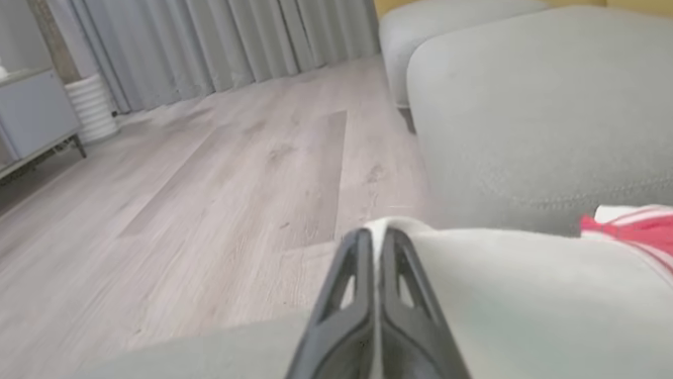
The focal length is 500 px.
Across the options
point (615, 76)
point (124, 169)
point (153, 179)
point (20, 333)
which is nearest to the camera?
point (615, 76)

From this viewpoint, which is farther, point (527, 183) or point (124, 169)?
point (124, 169)

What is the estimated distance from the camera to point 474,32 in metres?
1.257

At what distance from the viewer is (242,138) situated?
228.1 cm

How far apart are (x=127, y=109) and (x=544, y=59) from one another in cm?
339.2

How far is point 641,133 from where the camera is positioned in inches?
20.36

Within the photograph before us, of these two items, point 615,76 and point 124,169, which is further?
point 124,169

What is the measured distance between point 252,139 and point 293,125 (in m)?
0.194

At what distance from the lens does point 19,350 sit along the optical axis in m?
1.138

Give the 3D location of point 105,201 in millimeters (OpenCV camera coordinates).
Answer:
(-877, 48, 1944)

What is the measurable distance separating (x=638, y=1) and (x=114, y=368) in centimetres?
137.7

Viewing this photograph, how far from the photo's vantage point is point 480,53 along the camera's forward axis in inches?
40.53

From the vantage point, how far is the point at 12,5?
9.556 ft

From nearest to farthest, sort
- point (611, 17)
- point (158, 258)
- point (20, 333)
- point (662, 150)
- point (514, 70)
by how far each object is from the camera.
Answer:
point (662, 150)
point (514, 70)
point (611, 17)
point (20, 333)
point (158, 258)

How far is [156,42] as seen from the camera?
11.446 ft

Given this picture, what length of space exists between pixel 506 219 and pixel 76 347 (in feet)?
3.242

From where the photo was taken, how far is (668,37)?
0.811 m

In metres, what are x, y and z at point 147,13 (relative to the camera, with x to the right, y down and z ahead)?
(-1.261, -1.175, 3.422)

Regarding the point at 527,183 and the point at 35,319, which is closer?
the point at 527,183

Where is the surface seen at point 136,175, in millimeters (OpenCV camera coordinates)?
(-847, -58, 2174)

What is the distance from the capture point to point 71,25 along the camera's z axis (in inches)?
136.31

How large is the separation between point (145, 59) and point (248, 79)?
708mm

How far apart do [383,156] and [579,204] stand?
1184 mm
